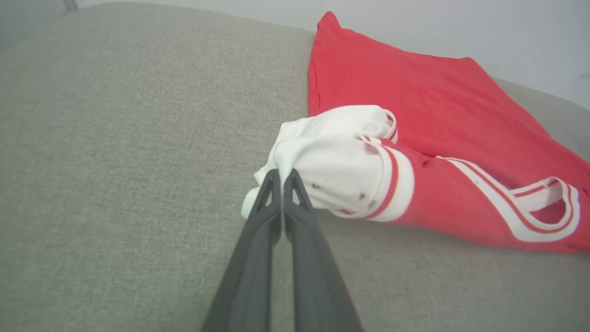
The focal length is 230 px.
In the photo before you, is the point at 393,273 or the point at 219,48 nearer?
the point at 393,273

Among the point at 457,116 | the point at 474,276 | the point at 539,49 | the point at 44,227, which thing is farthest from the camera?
the point at 539,49

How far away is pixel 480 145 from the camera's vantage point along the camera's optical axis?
0.232 m

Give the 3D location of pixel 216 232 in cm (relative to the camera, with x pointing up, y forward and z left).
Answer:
(-5.0, 15.3, 5.2)

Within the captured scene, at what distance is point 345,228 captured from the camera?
169 millimetres

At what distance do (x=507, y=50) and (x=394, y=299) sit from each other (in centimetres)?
74.5

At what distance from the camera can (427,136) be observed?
22.5 cm

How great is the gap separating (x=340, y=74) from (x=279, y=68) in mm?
74

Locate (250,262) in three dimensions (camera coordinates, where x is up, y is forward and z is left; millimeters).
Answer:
(-28, 61, 12)

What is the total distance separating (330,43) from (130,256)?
328mm

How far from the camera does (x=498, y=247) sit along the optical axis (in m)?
0.185

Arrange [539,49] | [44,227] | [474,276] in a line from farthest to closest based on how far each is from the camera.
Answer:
1. [539,49]
2. [474,276]
3. [44,227]

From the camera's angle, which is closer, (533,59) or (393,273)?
(393,273)

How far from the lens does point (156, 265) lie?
13.6 centimetres

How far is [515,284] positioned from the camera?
171 mm

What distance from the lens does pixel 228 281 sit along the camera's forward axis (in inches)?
2.23

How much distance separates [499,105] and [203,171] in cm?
37.2

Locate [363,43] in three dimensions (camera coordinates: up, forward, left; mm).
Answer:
(171, 332, -105)

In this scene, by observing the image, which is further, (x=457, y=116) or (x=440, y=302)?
(x=457, y=116)

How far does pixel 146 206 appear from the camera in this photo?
6.05 inches

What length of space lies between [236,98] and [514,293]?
29.4 centimetres

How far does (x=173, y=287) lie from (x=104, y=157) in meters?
0.111

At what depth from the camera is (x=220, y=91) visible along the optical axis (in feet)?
0.751
